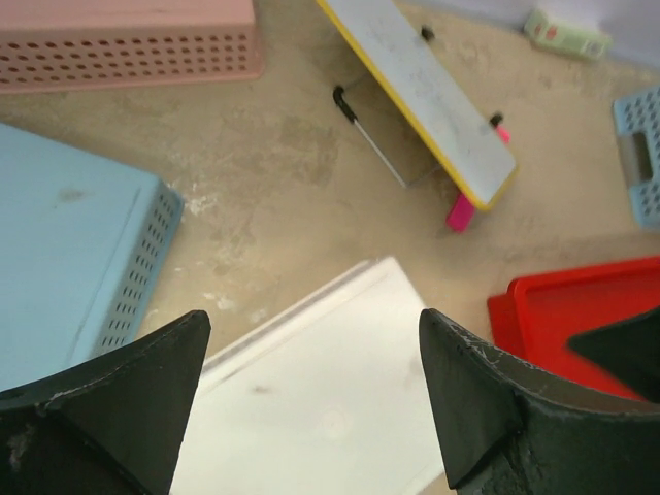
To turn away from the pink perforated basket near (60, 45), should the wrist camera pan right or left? right
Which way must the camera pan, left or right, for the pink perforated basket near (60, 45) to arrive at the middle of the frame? left
